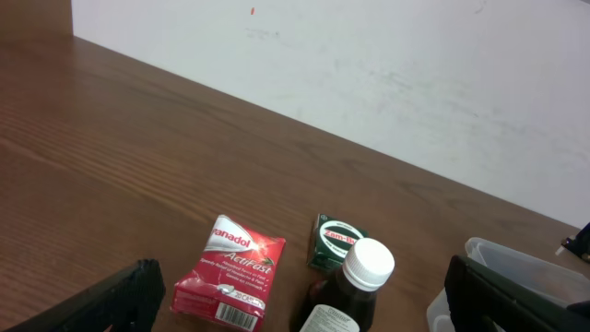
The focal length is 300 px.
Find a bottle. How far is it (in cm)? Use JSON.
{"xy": [341, 299], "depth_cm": 20.4}
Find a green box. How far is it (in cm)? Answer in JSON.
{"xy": [335, 234], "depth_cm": 33.5}
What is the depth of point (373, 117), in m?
0.603
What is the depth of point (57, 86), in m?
0.455
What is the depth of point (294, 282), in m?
0.296
